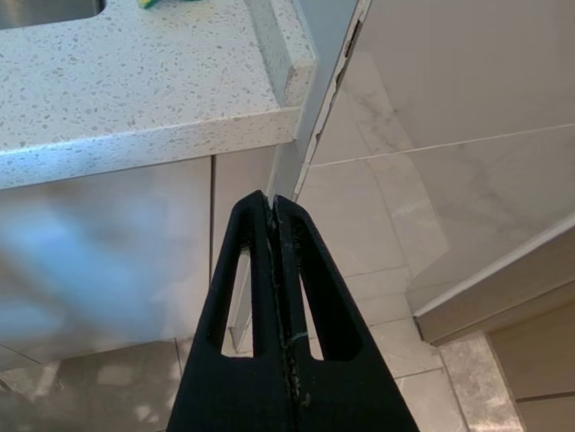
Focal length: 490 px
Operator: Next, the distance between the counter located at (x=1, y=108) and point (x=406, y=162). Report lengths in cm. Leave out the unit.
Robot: 27.6
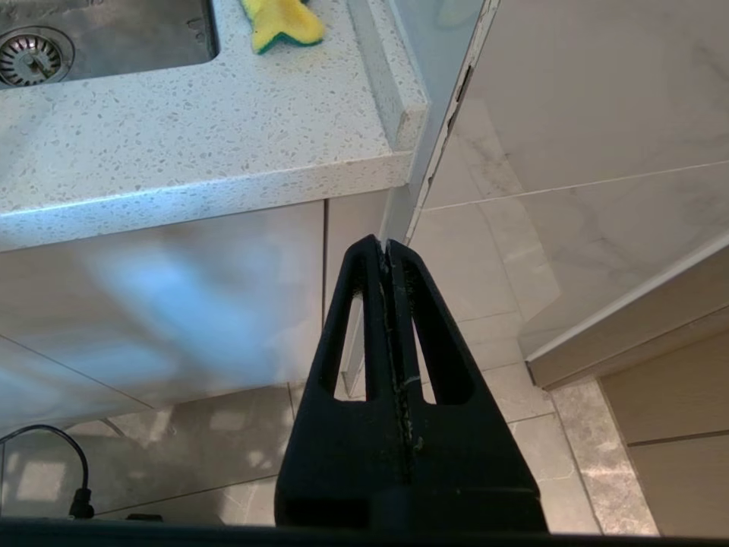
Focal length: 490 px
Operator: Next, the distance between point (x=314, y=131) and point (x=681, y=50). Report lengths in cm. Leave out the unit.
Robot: 19.6
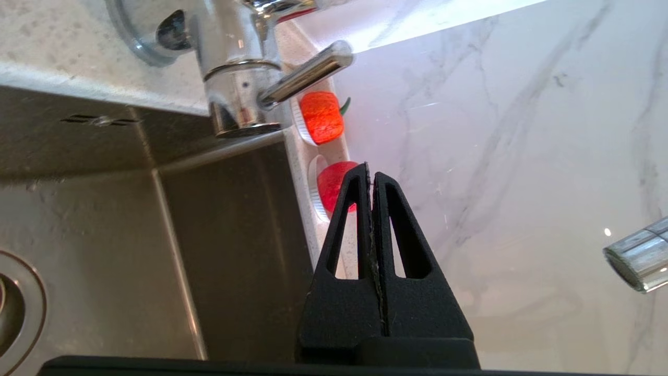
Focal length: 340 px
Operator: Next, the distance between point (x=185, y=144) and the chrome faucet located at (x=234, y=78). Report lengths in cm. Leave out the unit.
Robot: 23.1
